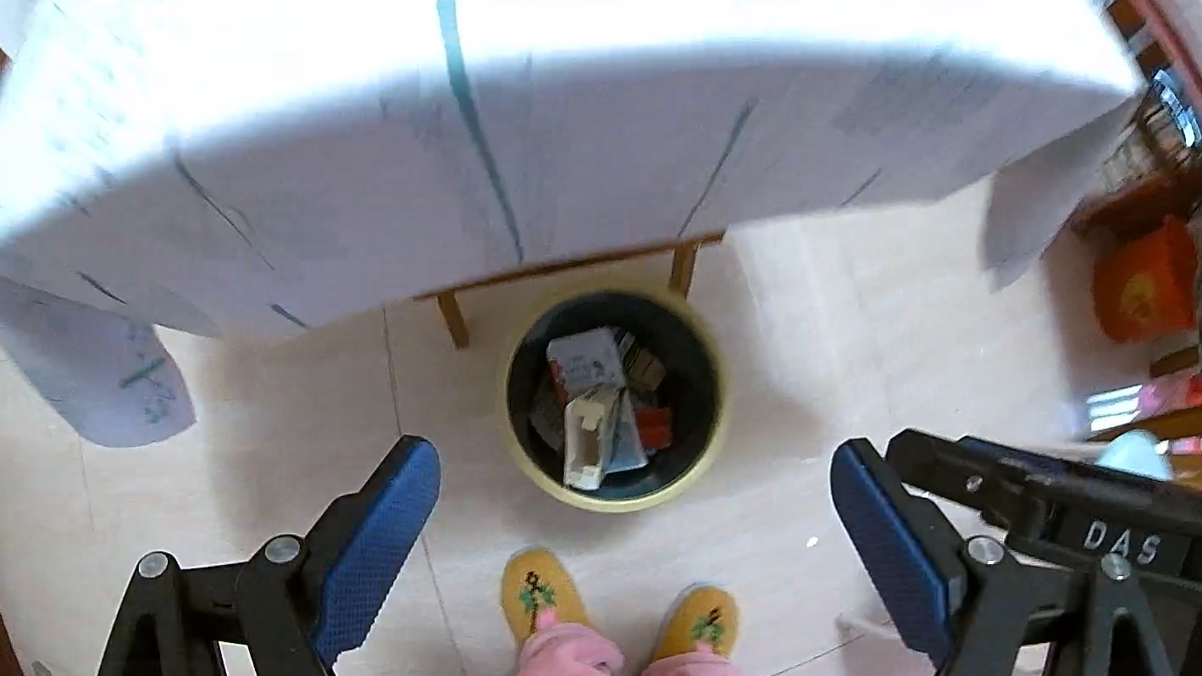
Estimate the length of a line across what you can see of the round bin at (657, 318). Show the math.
Actual span: about 23.1 cm
Edges: (613, 285), (613, 512)
Span in the image = 512 - 285 = 227 px
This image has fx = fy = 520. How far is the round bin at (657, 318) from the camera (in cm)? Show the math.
Distance = focal length * actual span / span in the image = 520 * 23.1 / 227 = 52.9 cm
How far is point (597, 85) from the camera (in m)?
0.13
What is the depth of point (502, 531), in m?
0.67
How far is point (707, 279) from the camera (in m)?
0.81
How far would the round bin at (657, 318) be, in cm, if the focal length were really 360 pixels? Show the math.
Distance = focal length * actual span / span in the image = 360 * 23.1 / 227 = 36.6 cm
